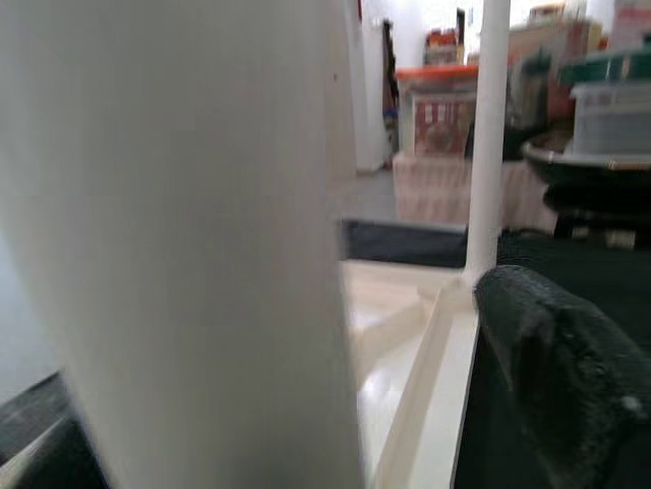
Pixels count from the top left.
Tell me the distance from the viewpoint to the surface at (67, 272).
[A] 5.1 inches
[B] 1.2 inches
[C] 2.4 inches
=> [C]
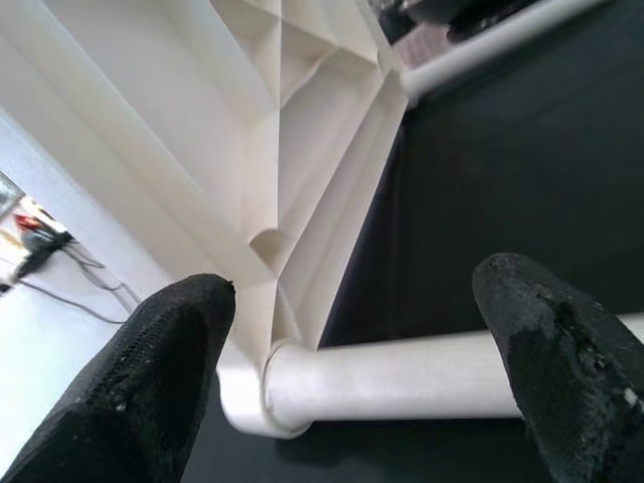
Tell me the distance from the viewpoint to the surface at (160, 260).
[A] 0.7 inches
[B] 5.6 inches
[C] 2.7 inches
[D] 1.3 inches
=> [B]
